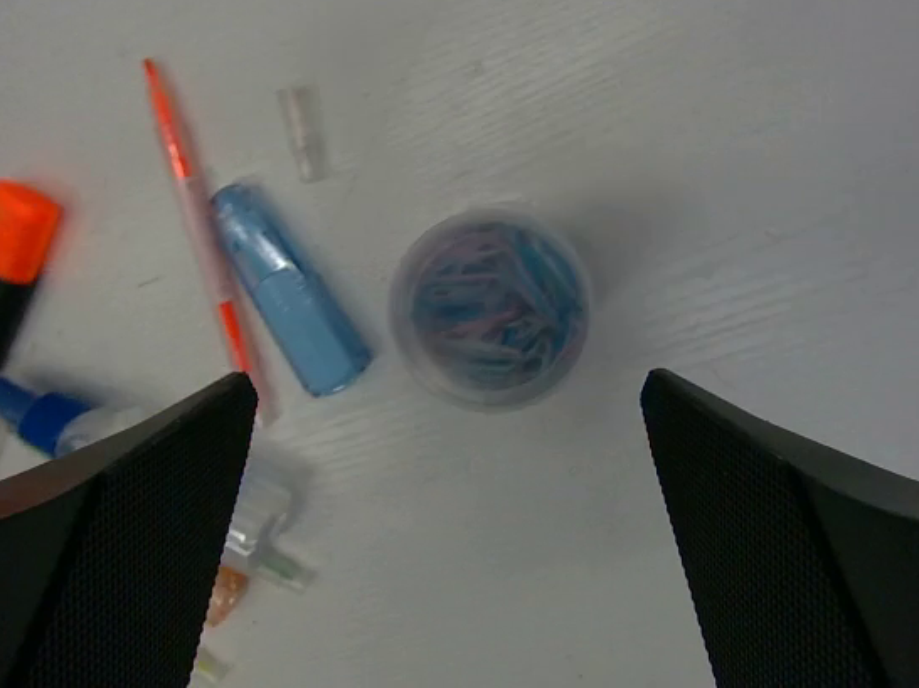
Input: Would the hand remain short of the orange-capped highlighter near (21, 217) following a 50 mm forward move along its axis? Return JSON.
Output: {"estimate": true}
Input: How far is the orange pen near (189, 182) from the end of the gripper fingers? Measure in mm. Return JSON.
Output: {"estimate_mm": 149}
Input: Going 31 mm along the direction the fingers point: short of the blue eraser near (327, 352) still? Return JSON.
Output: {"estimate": true}
